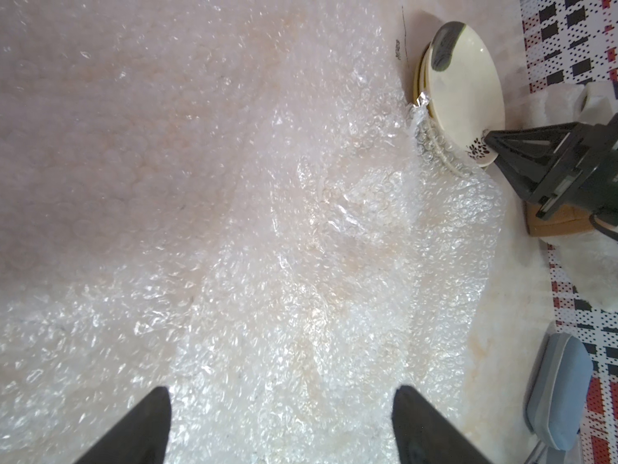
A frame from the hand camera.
distance from camera to the bubble wrap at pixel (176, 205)?
Options: 3.6 inches | 6.9 inches | 13.1 inches
6.9 inches
As seen by the hand camera, should the hand move up or down to line up on the bubble wrap?
Options: down | up
up
Does the bubble wrap lie left or right of the jaws?
Options: right | left
left
